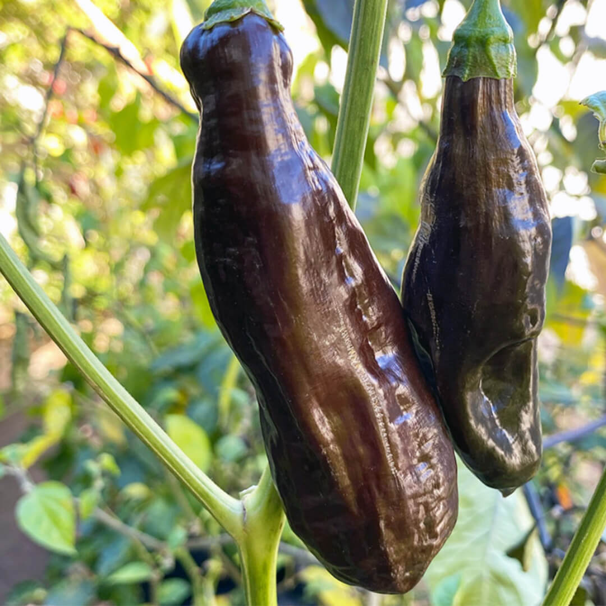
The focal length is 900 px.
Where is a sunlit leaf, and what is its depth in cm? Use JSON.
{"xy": [49, 517], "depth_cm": 39.6}
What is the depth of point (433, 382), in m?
0.256
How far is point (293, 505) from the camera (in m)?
0.248
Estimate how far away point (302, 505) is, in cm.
24.7
